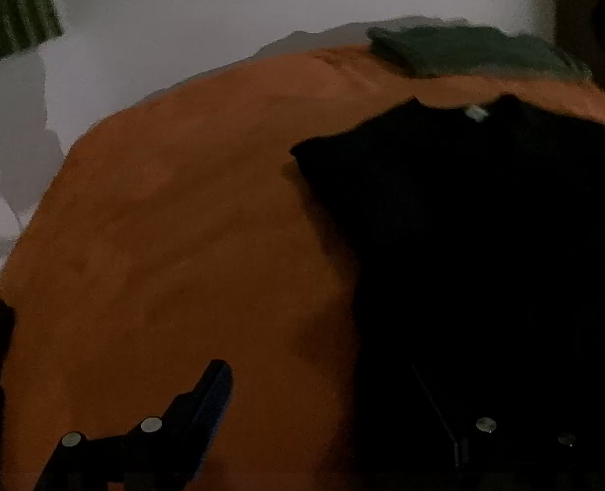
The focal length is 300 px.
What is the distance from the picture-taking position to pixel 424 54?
0.48 metres

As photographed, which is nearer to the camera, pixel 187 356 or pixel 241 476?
pixel 241 476

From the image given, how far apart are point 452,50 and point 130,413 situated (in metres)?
0.76

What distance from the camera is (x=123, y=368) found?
20.0 cm

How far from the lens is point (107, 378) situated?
19.6 centimetres

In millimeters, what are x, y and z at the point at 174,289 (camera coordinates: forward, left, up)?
(244, 111, -36)

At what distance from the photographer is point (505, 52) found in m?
0.47

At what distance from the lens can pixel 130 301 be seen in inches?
9.69

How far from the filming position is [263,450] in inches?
5.89

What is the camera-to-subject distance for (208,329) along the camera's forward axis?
213 mm

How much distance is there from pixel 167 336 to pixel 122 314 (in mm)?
65

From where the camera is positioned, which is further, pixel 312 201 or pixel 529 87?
pixel 529 87

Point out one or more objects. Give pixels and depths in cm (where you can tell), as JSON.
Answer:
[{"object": "small white tag", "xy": [476, 112]}, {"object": "orange cover", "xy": [184, 225]}, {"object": "black garment", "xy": [493, 255]}, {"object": "folded grey-green cloth", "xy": [469, 53], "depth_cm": 47.4}]

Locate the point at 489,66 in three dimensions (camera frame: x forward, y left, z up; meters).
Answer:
(0.448, -0.366, 0.380)

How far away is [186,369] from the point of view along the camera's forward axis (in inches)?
7.56

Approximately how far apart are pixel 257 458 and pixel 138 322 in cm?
15.4

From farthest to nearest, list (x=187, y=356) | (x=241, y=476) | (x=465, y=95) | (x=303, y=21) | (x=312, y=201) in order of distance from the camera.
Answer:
(x=303, y=21) > (x=465, y=95) > (x=312, y=201) > (x=187, y=356) > (x=241, y=476)

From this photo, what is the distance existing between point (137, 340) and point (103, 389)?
54mm
